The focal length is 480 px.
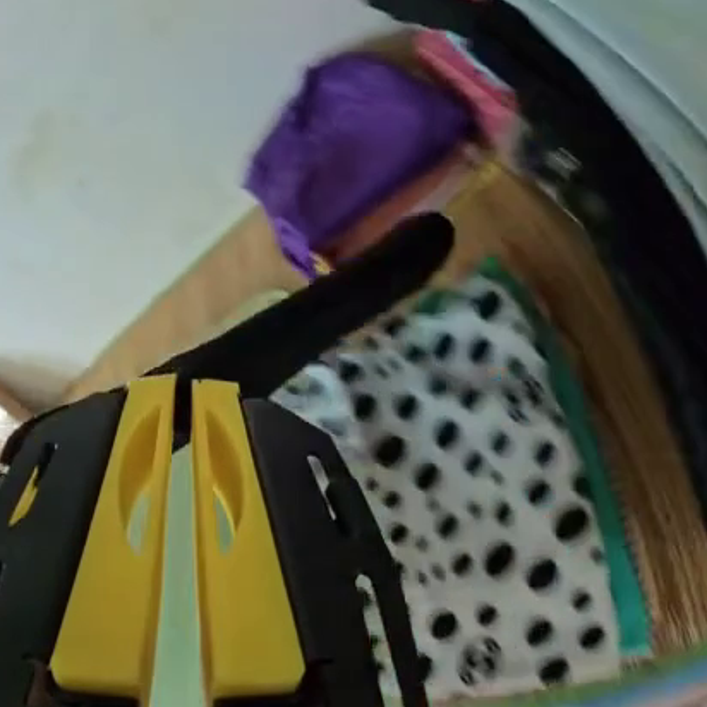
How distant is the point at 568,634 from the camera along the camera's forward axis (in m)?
0.323

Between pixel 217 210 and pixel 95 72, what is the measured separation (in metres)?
0.418

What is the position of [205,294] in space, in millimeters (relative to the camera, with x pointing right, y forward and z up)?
(-348, 1113, 146)

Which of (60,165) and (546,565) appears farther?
(60,165)

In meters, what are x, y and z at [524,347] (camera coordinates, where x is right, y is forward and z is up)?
(0.162, 0.456, 0.007)

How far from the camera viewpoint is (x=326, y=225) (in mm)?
627

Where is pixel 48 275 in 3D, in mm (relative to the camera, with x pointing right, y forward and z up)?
(-782, 1077, 225)

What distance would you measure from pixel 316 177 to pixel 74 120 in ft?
1.776

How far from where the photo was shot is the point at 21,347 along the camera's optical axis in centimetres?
125.8

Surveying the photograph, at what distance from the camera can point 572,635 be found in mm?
320

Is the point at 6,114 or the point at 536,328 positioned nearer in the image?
the point at 536,328

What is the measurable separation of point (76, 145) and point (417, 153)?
0.702 metres

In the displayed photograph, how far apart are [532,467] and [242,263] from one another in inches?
31.35

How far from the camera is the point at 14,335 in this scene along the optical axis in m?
1.211

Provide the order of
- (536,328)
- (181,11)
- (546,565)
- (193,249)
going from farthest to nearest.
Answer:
(193,249), (181,11), (536,328), (546,565)

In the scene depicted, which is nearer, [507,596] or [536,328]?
[507,596]

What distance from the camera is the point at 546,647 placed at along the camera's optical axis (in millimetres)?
326

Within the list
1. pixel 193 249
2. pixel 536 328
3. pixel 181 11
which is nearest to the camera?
pixel 536 328

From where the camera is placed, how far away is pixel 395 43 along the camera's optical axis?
2.729ft

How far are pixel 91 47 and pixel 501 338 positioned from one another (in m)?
0.829

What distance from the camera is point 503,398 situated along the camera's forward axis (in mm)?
445

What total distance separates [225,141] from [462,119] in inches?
21.31

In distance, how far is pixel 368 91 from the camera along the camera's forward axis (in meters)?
0.695
